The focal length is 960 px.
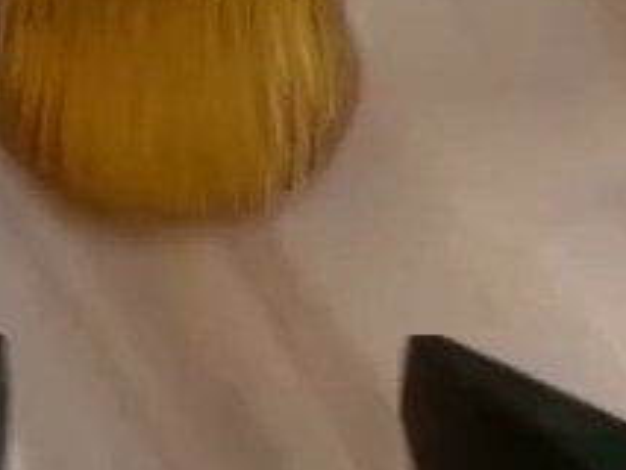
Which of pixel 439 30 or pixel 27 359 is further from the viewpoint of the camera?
pixel 439 30

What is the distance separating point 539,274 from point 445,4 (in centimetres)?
5.9

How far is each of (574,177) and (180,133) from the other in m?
0.077

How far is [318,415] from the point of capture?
0.524ft

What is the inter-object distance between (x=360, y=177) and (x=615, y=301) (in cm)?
4.8

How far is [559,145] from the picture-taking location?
0.190 m

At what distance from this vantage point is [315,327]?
0.546ft

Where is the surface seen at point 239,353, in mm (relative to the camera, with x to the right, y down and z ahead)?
(-13, 20, 162)

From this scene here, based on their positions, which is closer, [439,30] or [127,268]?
[127,268]

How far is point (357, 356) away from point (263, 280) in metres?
0.021

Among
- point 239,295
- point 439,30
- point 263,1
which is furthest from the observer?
point 439,30

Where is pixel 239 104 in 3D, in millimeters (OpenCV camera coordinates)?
(-12, -21, 152)

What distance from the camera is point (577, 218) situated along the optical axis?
0.601ft

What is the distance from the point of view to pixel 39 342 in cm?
15.7

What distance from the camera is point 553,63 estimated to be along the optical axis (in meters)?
0.197

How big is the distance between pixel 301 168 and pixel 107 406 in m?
0.052

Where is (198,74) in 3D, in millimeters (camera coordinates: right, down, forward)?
(-18, -25, 147)

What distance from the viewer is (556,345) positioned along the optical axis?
17.2cm

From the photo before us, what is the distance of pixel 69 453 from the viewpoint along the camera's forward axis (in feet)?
0.493

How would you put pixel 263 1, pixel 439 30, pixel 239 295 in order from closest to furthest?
pixel 263 1
pixel 239 295
pixel 439 30

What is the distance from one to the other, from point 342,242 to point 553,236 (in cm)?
3.8

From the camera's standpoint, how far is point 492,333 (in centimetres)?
17.1

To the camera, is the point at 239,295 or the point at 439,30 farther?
the point at 439,30
